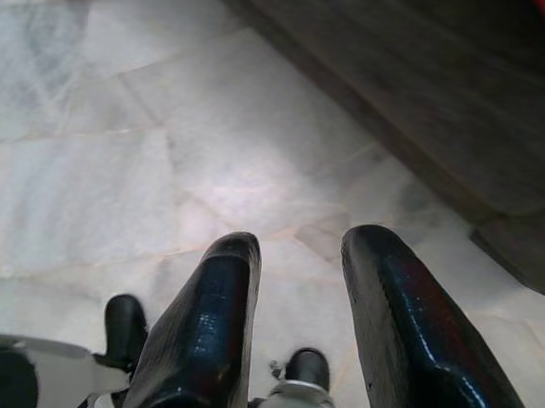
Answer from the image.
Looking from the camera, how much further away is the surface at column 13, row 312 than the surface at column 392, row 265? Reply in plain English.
About 24.6 inches.
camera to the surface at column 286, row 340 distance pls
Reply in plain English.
The surface at column 286, row 340 sits about 25.0 inches away.
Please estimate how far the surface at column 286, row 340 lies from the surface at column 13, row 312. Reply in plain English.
19.6 inches or so.
